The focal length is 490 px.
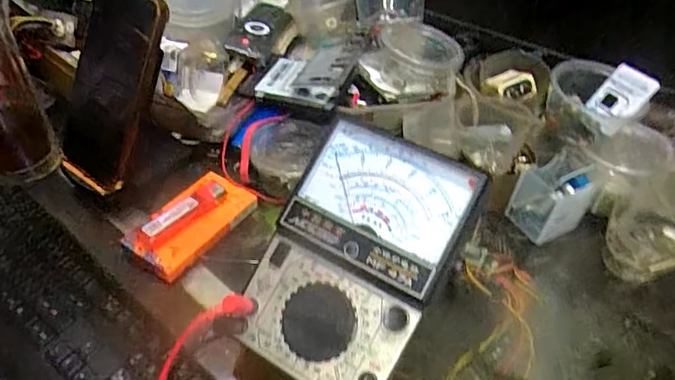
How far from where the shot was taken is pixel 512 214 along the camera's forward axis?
0.447 metres

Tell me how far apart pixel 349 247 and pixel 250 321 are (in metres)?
0.080

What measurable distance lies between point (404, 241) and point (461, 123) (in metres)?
0.197

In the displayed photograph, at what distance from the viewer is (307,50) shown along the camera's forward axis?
49.8 cm

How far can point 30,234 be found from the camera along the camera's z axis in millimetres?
520

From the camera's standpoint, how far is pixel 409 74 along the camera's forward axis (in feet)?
1.564

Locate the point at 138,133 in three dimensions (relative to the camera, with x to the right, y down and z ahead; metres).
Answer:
(-0.194, -0.055, 0.480)

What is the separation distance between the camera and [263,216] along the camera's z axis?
47.1cm

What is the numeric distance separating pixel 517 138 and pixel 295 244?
0.230 m

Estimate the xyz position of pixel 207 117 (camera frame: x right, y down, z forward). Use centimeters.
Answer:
(-11.9, -6.6, 45.1)

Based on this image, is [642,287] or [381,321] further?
[642,287]

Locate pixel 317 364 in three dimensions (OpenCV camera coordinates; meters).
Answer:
(-0.012, 0.104, 0.293)

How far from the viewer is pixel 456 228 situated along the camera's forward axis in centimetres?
29.2

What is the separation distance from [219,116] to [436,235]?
0.250 m

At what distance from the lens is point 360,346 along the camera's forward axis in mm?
291

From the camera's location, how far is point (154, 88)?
0.435m

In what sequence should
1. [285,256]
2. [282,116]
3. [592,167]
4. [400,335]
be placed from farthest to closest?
1. [282,116]
2. [592,167]
3. [285,256]
4. [400,335]

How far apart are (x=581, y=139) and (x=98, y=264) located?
47.2cm

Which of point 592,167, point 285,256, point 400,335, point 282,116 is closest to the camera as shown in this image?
point 400,335

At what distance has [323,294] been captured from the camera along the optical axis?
308 mm

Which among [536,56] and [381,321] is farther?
[536,56]

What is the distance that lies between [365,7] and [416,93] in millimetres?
115

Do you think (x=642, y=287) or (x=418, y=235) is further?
(x=642, y=287)
